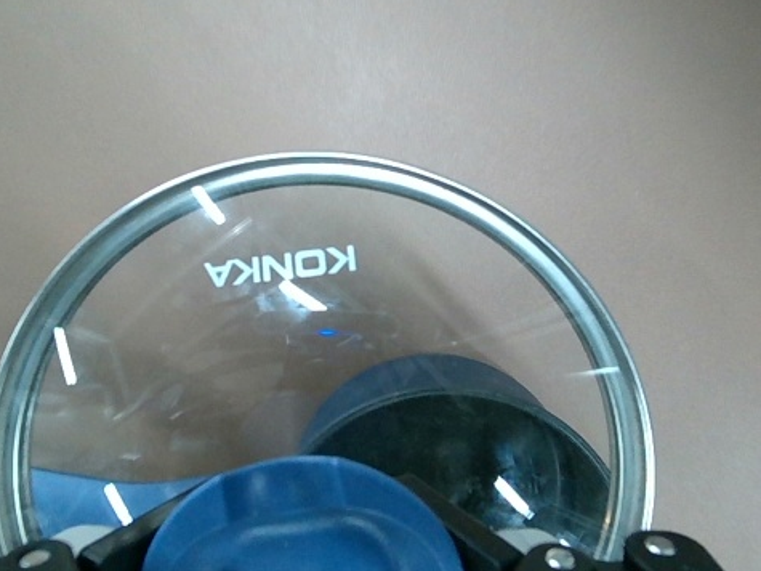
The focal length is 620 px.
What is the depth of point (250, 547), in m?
0.11
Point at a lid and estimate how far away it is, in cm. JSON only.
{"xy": [189, 340], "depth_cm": 17.7}
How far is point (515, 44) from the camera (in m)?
0.34
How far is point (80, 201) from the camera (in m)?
0.35
